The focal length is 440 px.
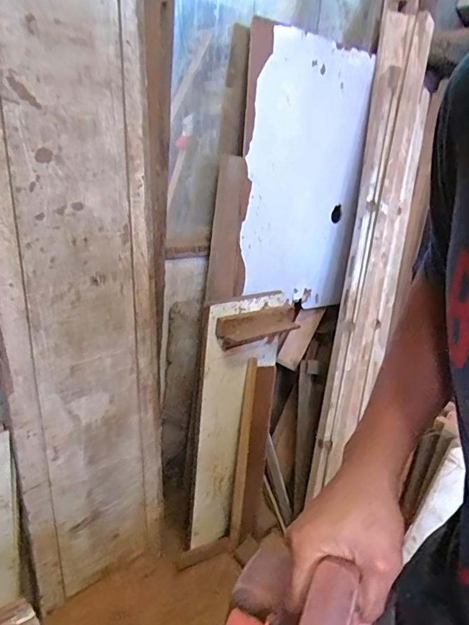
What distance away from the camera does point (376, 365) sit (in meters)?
1.506

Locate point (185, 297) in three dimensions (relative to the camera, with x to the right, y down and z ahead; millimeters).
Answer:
(-159, -49, 1434)

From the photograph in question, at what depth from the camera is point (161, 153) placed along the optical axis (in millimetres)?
1170

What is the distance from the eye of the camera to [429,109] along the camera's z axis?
155.0 centimetres

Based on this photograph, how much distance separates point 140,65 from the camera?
1.021 meters

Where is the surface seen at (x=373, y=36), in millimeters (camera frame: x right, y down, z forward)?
(486, -963, 1551)

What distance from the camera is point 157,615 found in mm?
1266

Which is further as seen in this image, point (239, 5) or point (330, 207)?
point (330, 207)

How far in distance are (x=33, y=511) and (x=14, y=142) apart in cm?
87.2

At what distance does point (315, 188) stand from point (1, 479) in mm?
1267

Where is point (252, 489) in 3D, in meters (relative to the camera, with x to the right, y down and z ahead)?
(0.065, 0.640, 1.608)

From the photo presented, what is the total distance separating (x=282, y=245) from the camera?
59.65 inches

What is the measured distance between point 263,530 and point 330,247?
1056mm

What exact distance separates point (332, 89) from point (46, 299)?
3.658ft

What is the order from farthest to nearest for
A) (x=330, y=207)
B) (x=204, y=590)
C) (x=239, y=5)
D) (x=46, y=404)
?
(x=330, y=207)
(x=204, y=590)
(x=239, y=5)
(x=46, y=404)

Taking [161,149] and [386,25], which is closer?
[161,149]

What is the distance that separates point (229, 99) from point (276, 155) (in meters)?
0.233

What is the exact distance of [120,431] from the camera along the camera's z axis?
1.229 metres

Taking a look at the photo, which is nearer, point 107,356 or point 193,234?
point 107,356

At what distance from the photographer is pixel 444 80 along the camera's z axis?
1.582m

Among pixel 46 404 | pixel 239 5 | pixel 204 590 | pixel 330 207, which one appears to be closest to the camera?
pixel 46 404

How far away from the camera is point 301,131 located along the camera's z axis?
1.430 metres

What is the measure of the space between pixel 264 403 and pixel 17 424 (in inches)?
33.42
